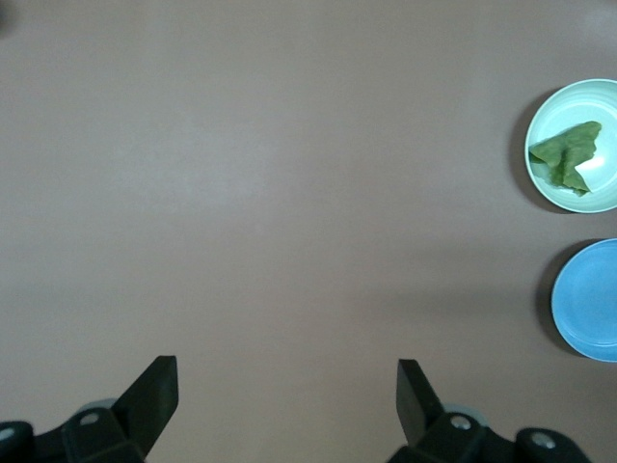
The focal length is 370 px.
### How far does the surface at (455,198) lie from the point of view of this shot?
0.596 m

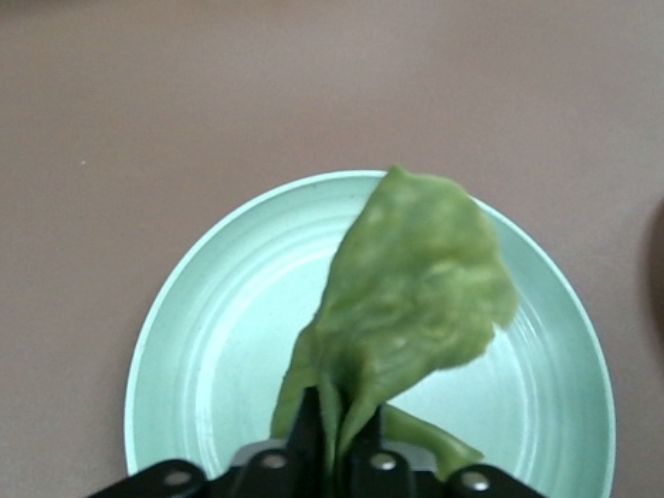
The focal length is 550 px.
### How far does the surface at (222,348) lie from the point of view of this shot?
0.242 m

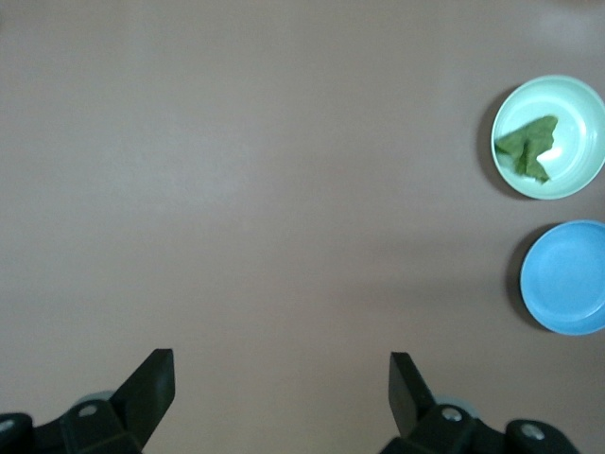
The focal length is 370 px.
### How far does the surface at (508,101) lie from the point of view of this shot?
0.593 m

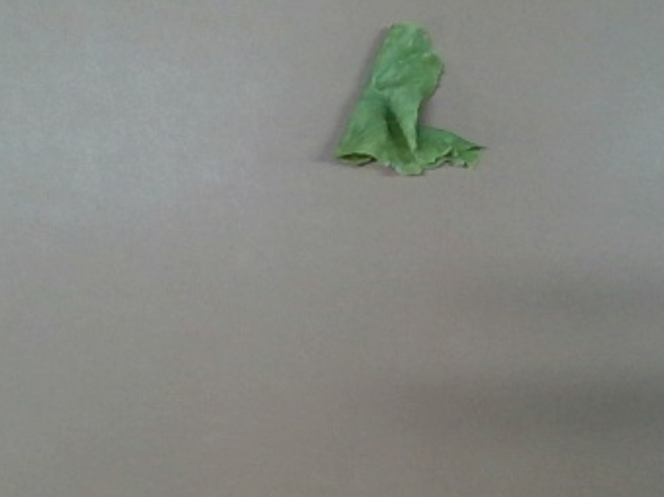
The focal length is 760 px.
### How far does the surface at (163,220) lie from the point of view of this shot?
0.590 m

